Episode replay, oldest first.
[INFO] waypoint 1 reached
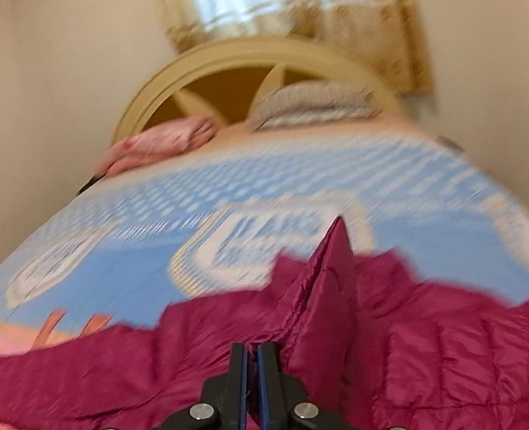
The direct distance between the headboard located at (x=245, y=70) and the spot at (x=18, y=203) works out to 1.686 m.
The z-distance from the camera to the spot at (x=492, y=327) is 0.234 m.
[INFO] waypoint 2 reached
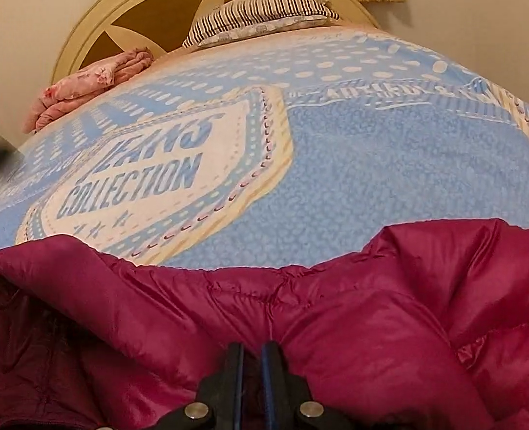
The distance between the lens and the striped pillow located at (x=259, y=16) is 1.013 m.
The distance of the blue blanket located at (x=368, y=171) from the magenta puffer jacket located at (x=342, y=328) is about 0.130 m.
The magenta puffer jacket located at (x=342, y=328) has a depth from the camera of 0.092 m.
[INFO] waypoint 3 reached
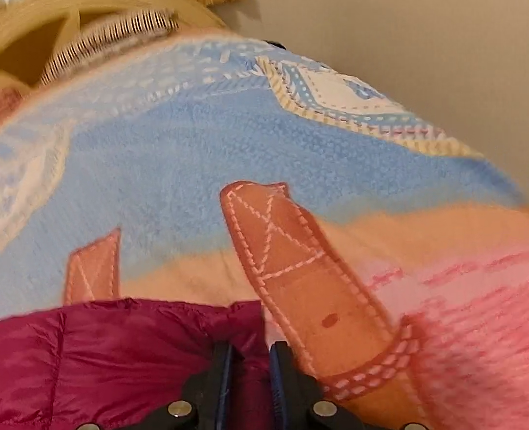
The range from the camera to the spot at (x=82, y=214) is 0.206 m.
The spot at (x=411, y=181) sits 0.195 m from the camera.
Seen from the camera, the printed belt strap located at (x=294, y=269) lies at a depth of 0.146 m.
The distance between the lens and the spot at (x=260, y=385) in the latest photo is 0.101 m.
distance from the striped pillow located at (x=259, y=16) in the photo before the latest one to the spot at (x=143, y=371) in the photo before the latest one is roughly 1.262 m
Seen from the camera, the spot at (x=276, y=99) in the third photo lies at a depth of 0.308 m.
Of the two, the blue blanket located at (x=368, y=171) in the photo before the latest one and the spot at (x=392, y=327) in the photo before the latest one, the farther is the blue blanket located at (x=368, y=171) in the photo before the latest one.
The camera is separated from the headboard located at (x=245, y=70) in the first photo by 1.591 m.
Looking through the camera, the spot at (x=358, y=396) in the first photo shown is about 0.211 m away.
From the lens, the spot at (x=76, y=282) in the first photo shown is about 0.523 m away.
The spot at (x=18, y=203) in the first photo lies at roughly 1.523 m from the camera.
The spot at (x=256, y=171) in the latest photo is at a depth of 0.209 m.
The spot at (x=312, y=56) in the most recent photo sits 1.647 m from the camera.
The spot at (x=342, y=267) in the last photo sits 0.145 m from the camera.
